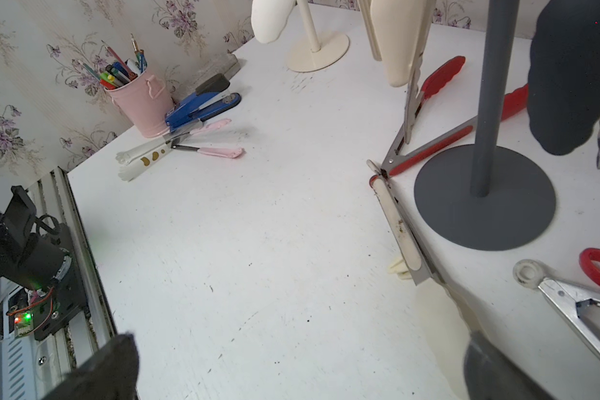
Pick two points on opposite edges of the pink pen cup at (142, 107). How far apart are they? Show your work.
True size ≈ 9.0 cm
Opposite edges: (127, 116), (169, 93)
Apparent size = √((169 − 127)² + (116 − 93)²) = 48 px
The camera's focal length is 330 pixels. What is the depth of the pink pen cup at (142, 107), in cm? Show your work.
Depth = focal length × true size / apparent size = 330 × 9.0 / 48 = 61.9 cm
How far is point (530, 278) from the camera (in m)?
0.30
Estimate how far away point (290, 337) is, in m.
0.34
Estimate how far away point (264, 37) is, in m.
0.27
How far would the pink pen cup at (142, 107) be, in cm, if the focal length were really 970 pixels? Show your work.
Depth = focal length × true size / apparent size = 970 × 9.0 / 48 = 181.9 cm
